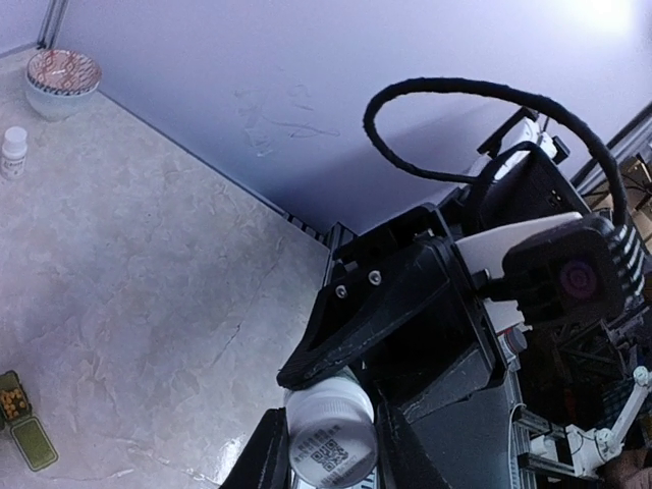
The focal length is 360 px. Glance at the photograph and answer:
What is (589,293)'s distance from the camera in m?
0.10

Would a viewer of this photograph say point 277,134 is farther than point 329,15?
Yes

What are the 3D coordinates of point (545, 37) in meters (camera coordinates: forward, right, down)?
(0.439, 0.353, -0.336)

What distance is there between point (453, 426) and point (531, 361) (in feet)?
9.18

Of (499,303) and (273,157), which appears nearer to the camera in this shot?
(499,303)

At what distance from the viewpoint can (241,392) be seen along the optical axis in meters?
0.36

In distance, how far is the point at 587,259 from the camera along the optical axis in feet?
0.32

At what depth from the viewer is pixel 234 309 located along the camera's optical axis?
42.6 centimetres

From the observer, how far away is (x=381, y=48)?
0.50 m

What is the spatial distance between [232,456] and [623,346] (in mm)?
3354

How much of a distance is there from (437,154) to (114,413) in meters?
0.59

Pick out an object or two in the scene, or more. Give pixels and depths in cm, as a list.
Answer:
- bottle [331,443]: 8.4 cm

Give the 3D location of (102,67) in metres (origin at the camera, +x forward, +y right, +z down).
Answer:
(0.553, -0.443, -0.349)

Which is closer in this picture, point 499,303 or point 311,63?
point 499,303

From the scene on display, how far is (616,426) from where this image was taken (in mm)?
648

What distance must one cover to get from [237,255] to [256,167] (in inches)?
9.00

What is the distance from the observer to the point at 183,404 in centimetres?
31.1

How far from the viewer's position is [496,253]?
0.16m
